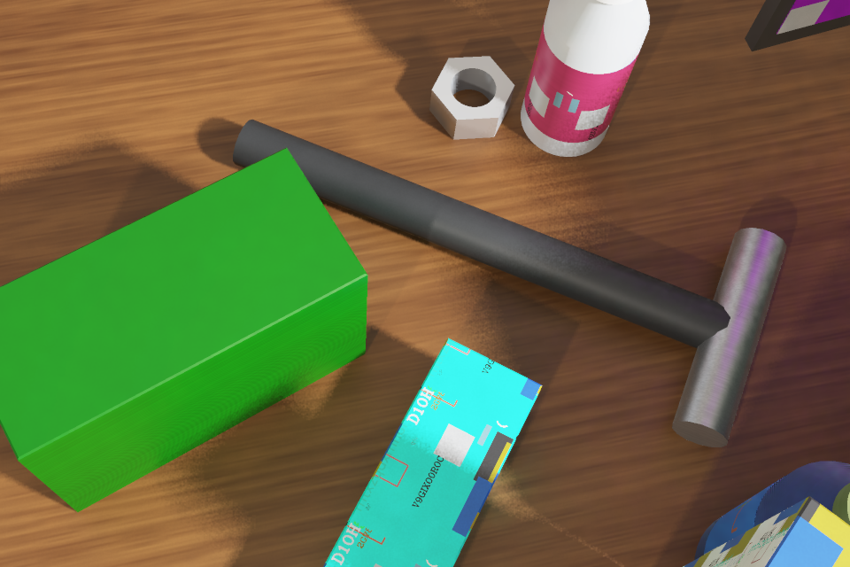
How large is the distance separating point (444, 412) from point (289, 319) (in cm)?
9.0

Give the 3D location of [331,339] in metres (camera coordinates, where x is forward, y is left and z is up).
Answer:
(0.491, 0.042, -0.025)

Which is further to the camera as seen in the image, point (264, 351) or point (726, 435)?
point (726, 435)

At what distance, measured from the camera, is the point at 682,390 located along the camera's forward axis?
1.774 feet

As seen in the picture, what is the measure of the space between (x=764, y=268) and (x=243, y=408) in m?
0.26

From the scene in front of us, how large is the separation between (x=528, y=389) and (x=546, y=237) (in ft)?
0.28

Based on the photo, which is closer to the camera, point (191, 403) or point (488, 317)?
point (191, 403)

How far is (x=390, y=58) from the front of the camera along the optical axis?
23.90 inches

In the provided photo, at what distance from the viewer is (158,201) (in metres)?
0.56

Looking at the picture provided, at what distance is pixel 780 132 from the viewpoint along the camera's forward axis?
60.3 centimetres

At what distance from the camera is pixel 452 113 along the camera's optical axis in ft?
1.88

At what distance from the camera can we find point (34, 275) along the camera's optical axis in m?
0.44

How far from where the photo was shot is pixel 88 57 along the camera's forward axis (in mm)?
595

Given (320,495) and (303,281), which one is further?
(320,495)

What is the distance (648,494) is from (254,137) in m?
0.26

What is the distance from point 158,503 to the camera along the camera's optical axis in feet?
1.65

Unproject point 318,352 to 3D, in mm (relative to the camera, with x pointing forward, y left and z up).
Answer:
(496, 48, -31)
